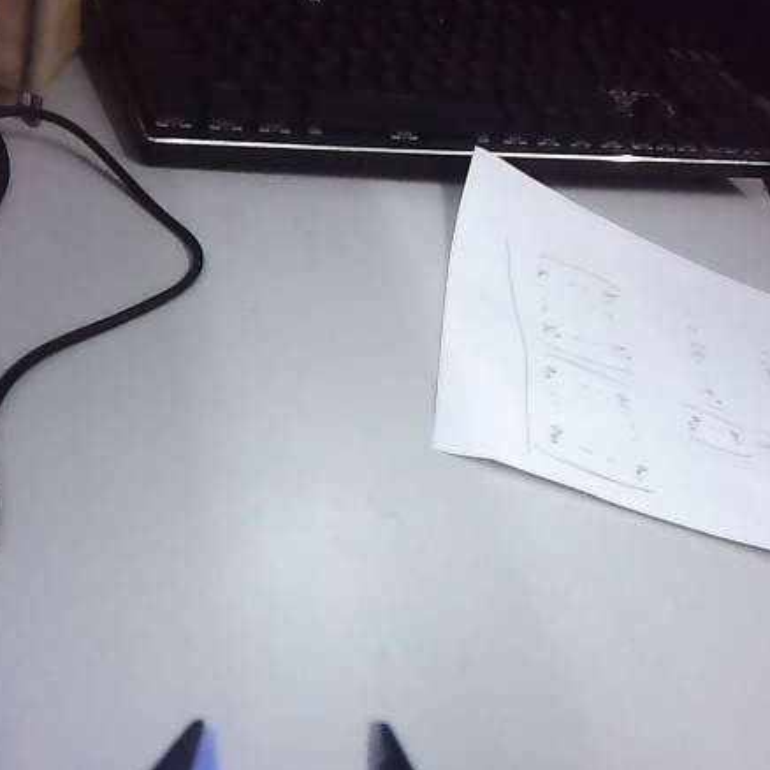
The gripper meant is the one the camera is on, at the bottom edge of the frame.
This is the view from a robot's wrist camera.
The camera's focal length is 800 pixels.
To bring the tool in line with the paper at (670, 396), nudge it right.
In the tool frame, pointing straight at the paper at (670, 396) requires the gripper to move down.
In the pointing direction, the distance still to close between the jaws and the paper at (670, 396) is 25.6 cm.
